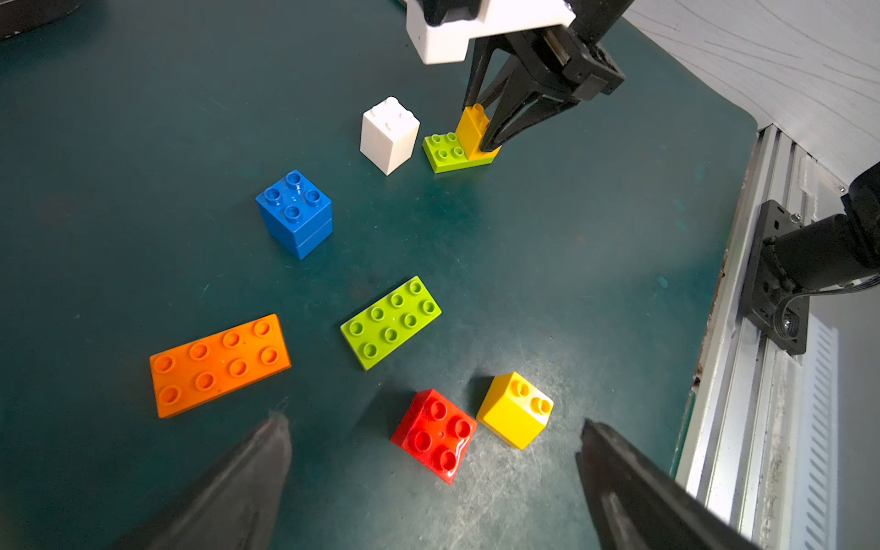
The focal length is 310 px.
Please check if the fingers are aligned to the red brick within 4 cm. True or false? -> False
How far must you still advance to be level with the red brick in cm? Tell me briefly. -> That'd be 4.2 cm.
